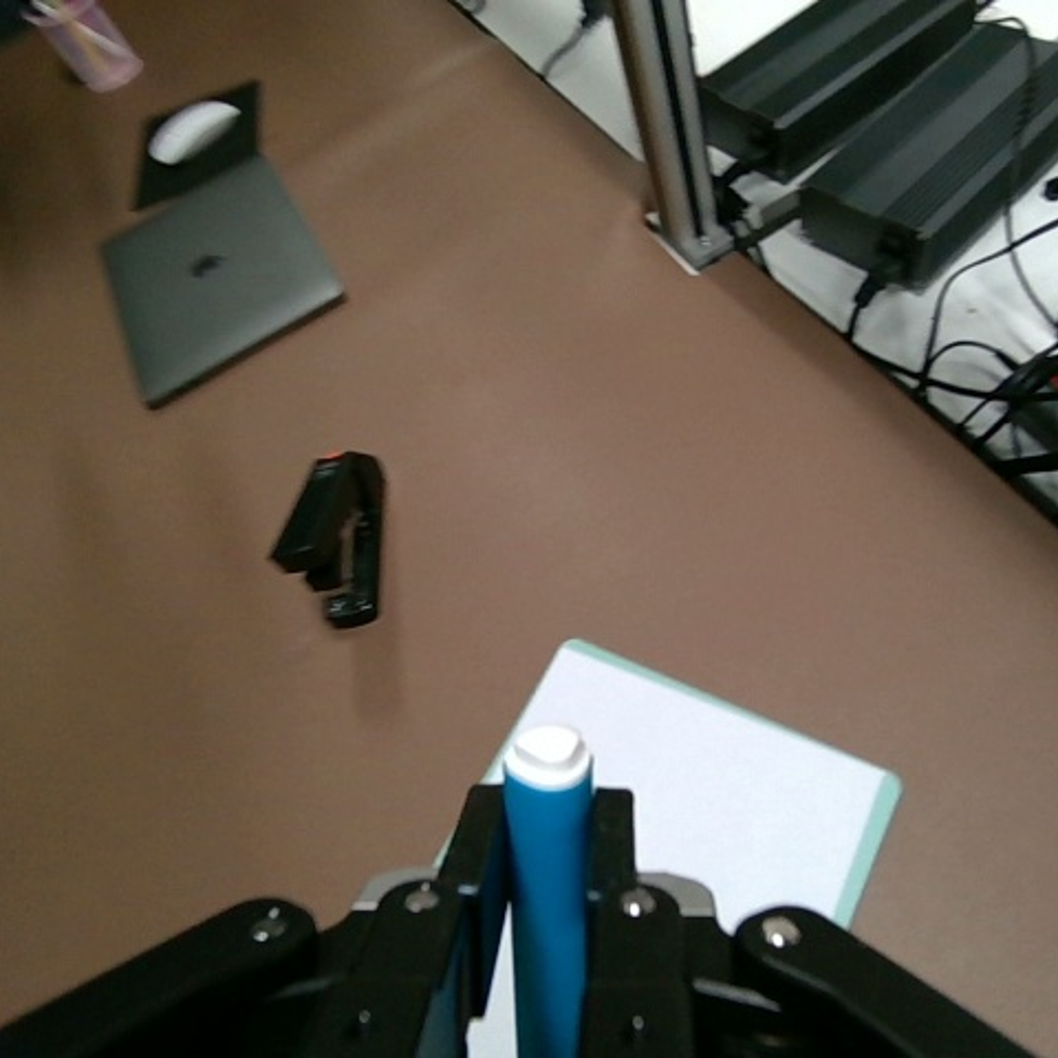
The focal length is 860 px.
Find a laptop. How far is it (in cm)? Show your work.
Location: (225, 270)
Endpoints: (125, 327), (304, 223)
Size in the image = sqrt((304 - 125)**2 + (327 - 223)**2) = 207 px
True size ~ 20.6 cm
Distance from the camera = focal length * true size / size in the image = 860 * 20.6 / 207 = 85.6 cm
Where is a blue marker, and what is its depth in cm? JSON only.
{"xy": [549, 759], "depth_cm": 14.3}
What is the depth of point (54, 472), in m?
0.771
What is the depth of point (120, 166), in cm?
105.3
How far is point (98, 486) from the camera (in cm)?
74.8
